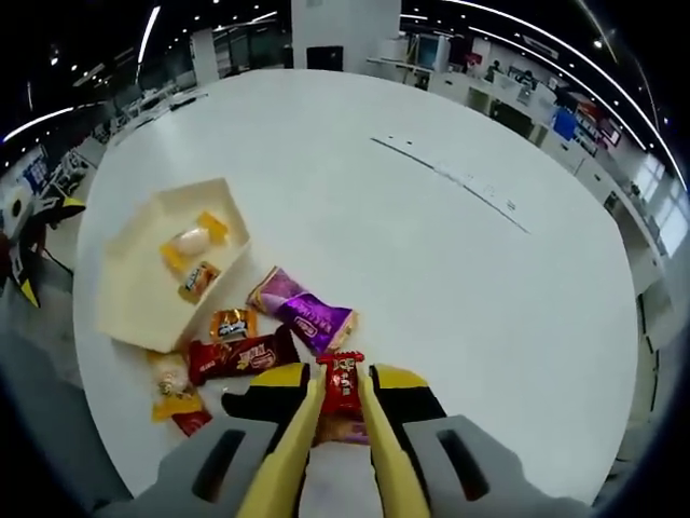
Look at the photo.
How far does the camera sit from pixel x=372, y=335 in cm? Tell me briefly.
Close to 17.0 centimeters.

How far apart, point to point, are pixel x=315, y=399 and pixel x=534, y=236 in cm? Tell me briefly.
34.2 centimeters or so.

Distance of pixel x=525, y=287 relative to pixel x=364, y=326 in cm? Tell me briefly.
19.0 centimeters or so.

distance from camera to pixel x=315, y=399 in cm? Tell me briefly.
Estimated at 7.7 centimeters.

I'd like the distance from the camera to pixel x=516, y=190. I need it in cm. Answer in a sentence.
That's 30.0 centimeters.

